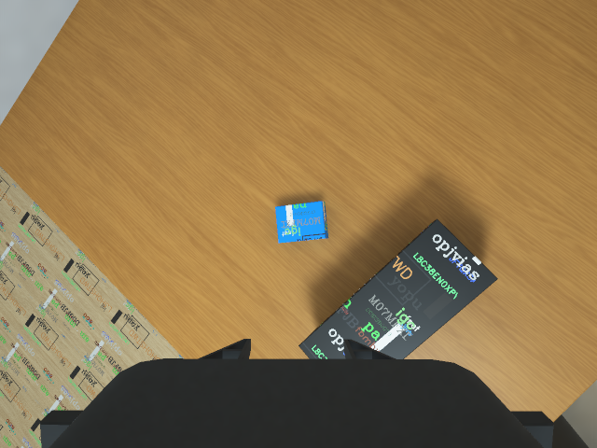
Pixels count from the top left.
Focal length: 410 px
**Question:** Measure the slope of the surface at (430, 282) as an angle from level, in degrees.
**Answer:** 0

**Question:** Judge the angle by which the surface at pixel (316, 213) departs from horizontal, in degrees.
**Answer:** 0

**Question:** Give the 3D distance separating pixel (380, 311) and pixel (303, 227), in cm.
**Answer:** 15.4

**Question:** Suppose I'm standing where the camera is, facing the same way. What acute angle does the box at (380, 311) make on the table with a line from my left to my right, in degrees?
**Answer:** 43

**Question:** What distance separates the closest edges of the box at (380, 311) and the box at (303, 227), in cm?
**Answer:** 7.5

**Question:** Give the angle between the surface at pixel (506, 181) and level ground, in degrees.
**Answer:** 0

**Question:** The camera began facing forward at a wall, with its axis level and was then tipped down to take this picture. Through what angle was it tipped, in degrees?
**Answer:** 74

